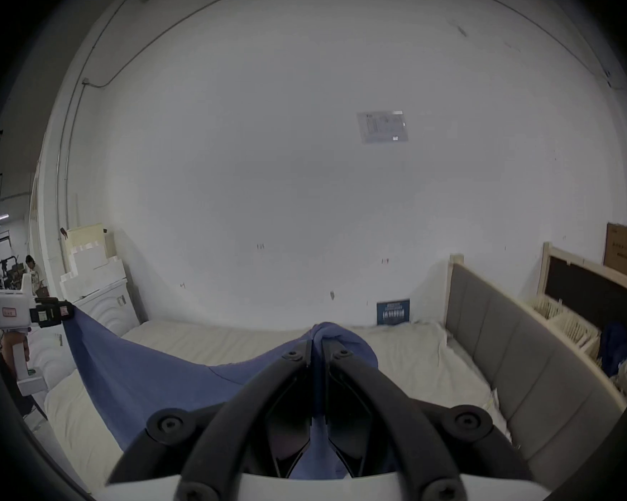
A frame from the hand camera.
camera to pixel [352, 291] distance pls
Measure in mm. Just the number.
977
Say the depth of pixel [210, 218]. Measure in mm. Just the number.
1023
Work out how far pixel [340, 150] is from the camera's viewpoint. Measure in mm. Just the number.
853
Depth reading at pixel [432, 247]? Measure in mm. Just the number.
868
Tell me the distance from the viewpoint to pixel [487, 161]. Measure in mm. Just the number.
720
